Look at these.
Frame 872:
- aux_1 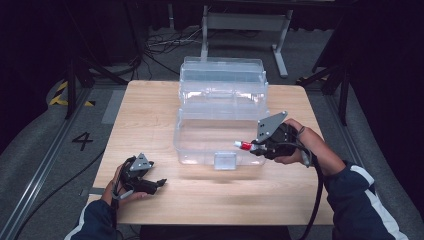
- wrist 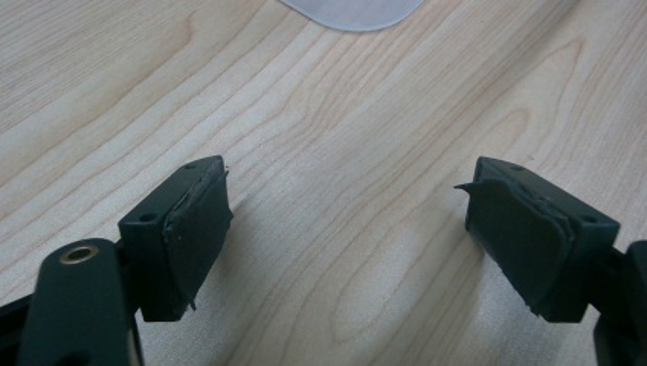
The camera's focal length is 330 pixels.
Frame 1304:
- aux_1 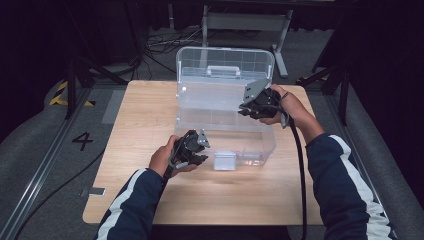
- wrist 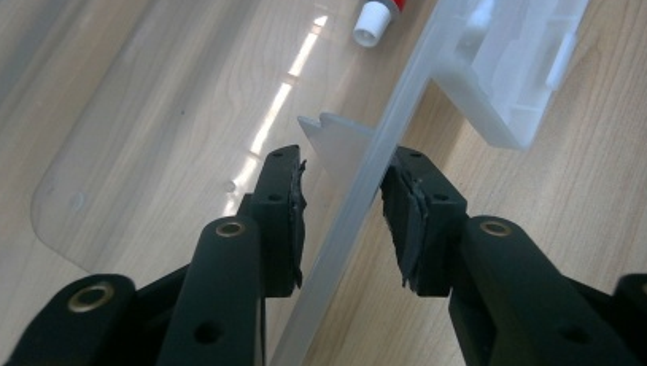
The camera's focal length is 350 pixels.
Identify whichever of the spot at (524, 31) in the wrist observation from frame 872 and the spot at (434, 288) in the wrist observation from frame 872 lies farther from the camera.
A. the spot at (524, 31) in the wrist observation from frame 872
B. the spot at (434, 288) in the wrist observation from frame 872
A.
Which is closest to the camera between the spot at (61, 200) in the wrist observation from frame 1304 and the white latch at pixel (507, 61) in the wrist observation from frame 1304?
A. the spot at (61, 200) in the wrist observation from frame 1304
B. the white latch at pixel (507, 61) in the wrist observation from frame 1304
B.
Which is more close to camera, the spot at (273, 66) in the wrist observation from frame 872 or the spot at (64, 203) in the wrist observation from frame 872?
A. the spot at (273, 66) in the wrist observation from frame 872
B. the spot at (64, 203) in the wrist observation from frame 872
B.
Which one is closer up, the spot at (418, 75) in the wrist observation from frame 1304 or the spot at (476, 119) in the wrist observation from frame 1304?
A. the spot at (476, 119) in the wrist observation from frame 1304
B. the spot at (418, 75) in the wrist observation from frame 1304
B.
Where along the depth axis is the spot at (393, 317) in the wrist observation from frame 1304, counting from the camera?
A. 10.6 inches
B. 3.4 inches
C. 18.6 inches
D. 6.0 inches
D.
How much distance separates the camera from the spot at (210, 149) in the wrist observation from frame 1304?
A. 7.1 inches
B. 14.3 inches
A.
